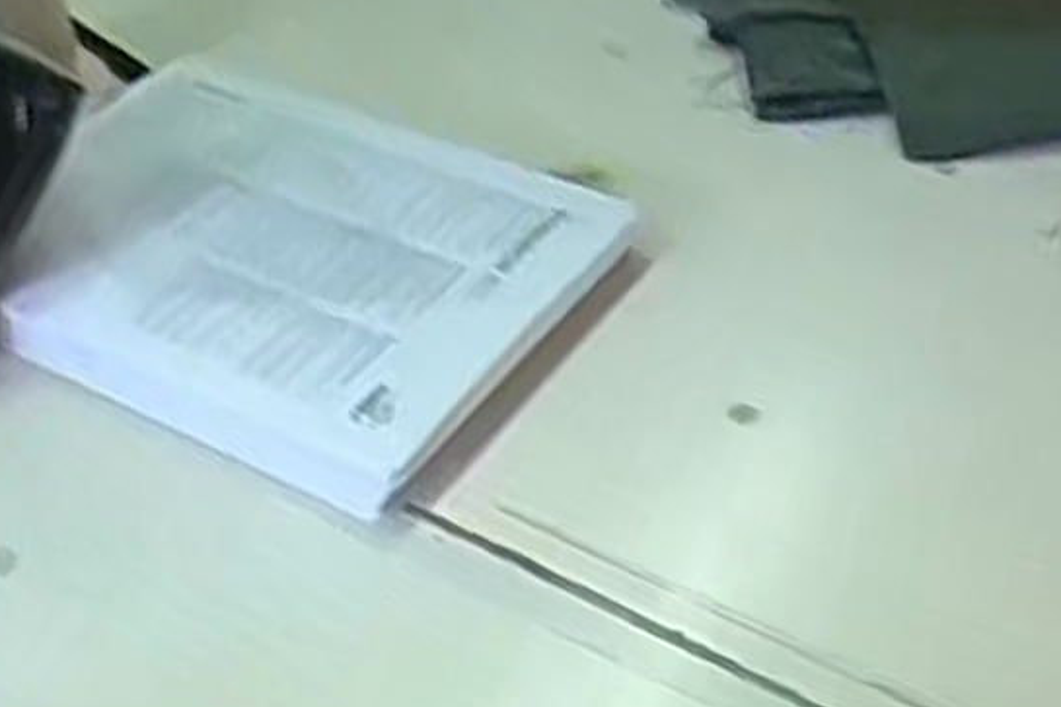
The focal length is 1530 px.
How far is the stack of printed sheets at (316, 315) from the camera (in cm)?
75.3
